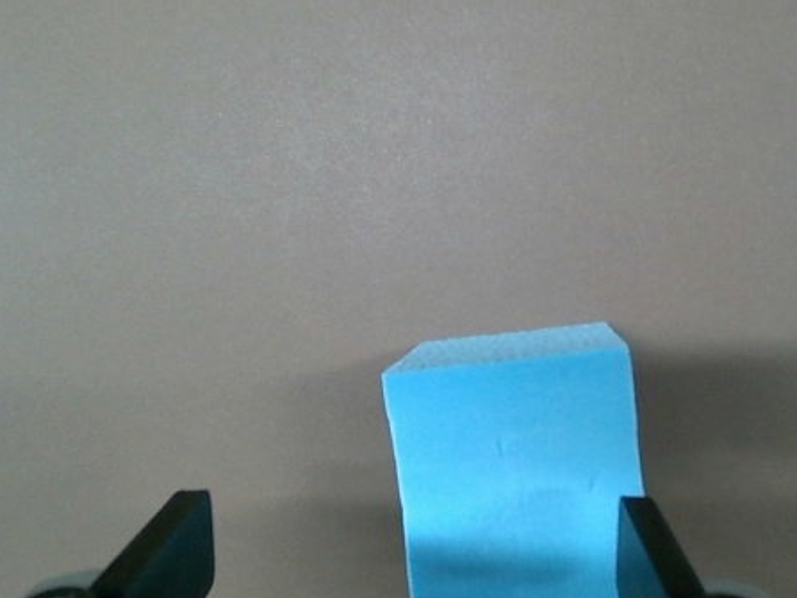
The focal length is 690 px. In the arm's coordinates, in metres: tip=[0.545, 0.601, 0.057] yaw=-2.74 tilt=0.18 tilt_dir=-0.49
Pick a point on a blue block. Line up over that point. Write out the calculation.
Blue block: pixel (516, 423)
Going straight down, the gripper lands at: (420, 509)
Gap right in the image ≈ 0.023 m
Gap up in the image ≈ 0.022 m
Image right, in the arm's axes = (cos(yaw), sin(yaw)) = (cos(-2.74), sin(-2.74)) = (-0.920, -0.391)
Image up, in the arm's axes = (-sin(yaw), cos(yaw)) = (0.391, -0.920)
Move = gap right × image right + gap up × image up = 0.023 × (-0.920, -0.391) + 0.022 × (0.391, -0.920) = (-0.013, -0.029) m
New position = tip + move = (0.545, 0.601) + (-0.013, -0.029) = (0.532, 0.572) m
Distance to move = √((-0.013)² + (-0.029)²) = 0.032 m
Lined up already (within 0.02 m)? 0.032 ≥ 0.02, so no
